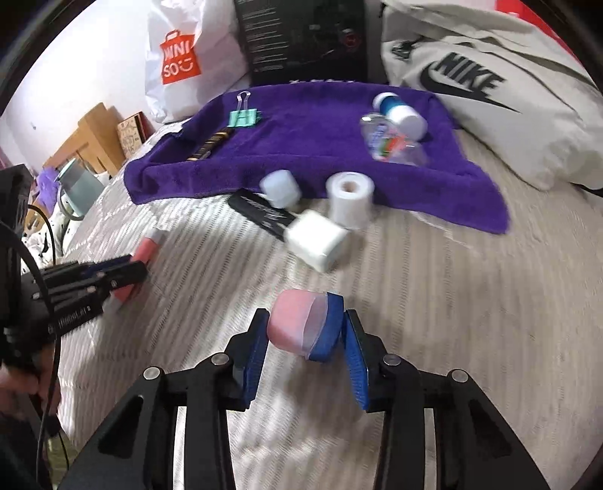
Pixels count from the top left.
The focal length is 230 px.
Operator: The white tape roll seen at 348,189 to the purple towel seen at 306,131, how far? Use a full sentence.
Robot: The direct distance between the white tape roll seen at 348,189 and the purple towel seen at 306,131 works out to 13.2 centimetres.
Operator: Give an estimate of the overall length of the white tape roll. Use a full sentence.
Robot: The longest side of the white tape roll is approximately 4.1 centimetres.
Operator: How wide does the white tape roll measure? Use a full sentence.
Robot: The physical width of the white tape roll comes out to 2.9 centimetres.
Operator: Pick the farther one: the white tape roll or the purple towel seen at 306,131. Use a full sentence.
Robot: Measured from the camera, the farther of the white tape roll and the purple towel seen at 306,131 is the purple towel.
